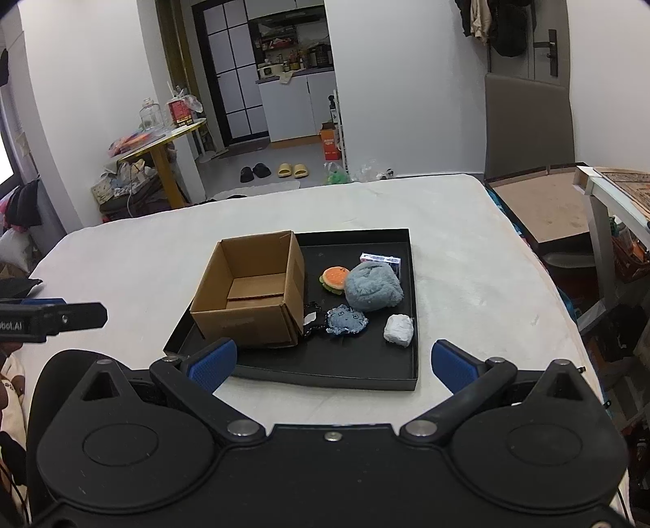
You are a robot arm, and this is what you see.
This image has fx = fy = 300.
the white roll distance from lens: 0.428 m
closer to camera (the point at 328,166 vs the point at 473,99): the point at 473,99
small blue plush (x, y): 346,320
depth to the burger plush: 0.535 m
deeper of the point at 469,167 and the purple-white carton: the point at 469,167
